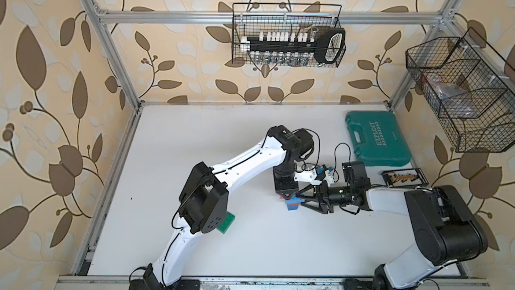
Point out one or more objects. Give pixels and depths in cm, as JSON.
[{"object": "dark green lego brick", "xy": [228, 218], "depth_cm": 88.2}, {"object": "black socket tool set", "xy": [320, 45], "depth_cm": 84.8}, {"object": "plastic bag in basket", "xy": [454, 100], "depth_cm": 71.0}, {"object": "green plastic tool case", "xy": [378, 139], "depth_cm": 103.6}, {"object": "back wire basket", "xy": [249, 20], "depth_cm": 92.6}]
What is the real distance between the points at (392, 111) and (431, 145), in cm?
28.4
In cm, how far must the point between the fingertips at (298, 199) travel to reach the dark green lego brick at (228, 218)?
23.7
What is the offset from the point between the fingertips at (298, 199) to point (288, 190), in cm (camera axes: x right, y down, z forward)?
-5.3, -5.7, -12.6
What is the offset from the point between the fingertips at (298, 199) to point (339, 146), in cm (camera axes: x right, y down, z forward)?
13.0, -17.4, -0.9
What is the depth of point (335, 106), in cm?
122.8
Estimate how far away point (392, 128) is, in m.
1.085
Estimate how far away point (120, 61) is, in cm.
108.9
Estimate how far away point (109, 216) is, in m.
0.917
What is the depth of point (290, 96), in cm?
123.8
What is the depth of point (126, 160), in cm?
105.4
